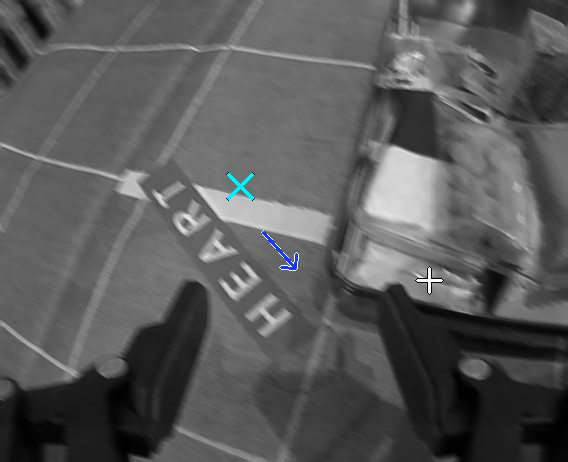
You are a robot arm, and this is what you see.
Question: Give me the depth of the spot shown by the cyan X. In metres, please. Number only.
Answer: 0.228

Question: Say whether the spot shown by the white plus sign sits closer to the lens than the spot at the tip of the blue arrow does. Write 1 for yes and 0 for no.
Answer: 1

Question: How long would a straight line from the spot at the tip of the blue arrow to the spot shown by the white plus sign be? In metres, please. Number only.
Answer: 0.069

